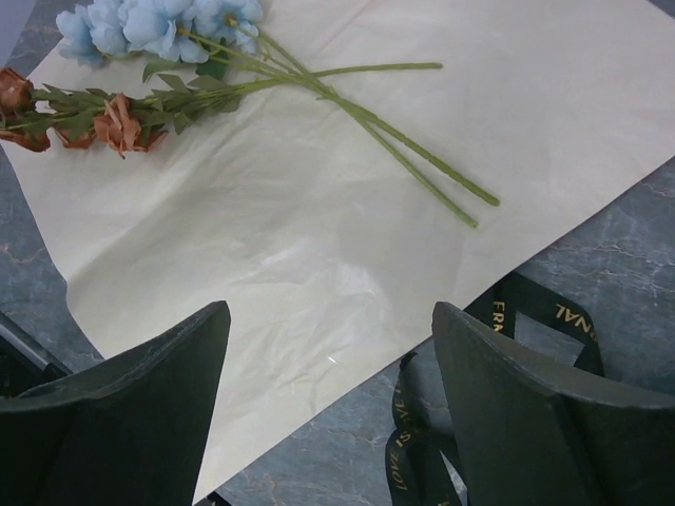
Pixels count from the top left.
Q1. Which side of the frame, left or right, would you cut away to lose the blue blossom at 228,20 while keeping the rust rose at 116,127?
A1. right

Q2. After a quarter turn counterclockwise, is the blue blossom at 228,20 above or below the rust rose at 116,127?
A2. above

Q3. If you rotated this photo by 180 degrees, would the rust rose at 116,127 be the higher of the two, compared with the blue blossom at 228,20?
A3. yes

